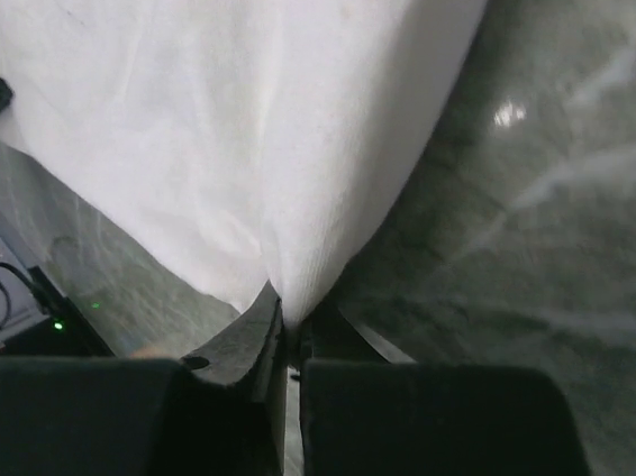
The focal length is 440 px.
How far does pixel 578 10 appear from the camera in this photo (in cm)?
7.0

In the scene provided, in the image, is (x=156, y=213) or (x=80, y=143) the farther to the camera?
(x=80, y=143)

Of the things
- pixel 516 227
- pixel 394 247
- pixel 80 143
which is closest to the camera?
pixel 516 227

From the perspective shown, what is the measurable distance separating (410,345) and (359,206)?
0.175ft

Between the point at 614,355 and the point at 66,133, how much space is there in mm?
249

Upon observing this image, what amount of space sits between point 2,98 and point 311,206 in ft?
0.846

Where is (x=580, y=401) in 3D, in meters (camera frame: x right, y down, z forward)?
(0.061, 0.038, 0.103)

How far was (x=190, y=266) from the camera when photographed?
7.31 inches

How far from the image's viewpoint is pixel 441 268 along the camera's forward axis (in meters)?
0.113

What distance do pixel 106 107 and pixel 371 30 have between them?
14.8cm

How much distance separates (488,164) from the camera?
0.092 m

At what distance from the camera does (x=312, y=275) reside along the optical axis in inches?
4.41

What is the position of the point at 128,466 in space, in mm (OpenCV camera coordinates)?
(-13, 15, 30)

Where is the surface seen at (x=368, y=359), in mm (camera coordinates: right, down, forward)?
(9, 21, 76)

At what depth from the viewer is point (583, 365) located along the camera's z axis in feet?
0.321

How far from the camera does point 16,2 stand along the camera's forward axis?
0.208 meters

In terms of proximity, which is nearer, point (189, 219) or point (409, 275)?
point (409, 275)

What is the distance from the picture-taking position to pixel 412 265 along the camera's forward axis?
11.9 cm

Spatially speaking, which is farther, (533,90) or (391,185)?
(391,185)

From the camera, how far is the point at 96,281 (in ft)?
1.217

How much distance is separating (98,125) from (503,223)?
0.183 meters

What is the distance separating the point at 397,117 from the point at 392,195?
22 mm

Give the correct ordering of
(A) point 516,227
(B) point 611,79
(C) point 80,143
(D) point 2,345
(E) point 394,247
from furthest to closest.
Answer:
(D) point 2,345 → (C) point 80,143 → (E) point 394,247 → (A) point 516,227 → (B) point 611,79
